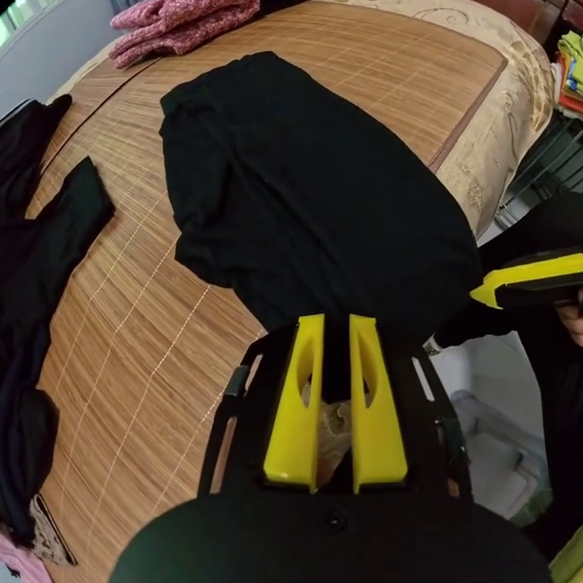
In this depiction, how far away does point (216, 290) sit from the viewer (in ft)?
0.869

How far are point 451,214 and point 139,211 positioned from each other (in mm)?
399

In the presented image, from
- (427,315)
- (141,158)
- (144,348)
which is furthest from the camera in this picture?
(141,158)

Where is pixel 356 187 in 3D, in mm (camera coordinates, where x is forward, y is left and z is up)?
(251, -65, 111)

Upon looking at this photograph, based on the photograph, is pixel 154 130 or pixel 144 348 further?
pixel 154 130

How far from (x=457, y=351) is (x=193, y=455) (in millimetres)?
907

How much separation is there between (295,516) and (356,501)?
0.57 inches

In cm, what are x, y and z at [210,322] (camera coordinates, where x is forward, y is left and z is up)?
(25.6, 8.4, -3.0)

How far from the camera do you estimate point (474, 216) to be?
27.0 centimetres

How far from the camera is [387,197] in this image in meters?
0.242

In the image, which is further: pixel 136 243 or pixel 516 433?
pixel 516 433

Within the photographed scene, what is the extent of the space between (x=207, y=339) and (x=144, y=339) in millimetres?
86

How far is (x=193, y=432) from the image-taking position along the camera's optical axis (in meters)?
0.227

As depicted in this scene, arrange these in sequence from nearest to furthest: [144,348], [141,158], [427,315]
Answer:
[427,315]
[144,348]
[141,158]

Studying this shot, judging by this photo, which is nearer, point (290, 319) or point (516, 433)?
point (290, 319)

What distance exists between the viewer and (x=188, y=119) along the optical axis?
1.122 ft

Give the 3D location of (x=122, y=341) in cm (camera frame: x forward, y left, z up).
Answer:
(27.2, 21.0, -5.4)

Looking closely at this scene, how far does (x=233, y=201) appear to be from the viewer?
27.7cm

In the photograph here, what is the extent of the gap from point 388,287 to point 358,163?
0.146 m

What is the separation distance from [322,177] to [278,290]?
13.2 cm

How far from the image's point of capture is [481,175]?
0.268m

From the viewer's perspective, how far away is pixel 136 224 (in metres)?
0.320

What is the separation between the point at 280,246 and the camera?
0.246 meters
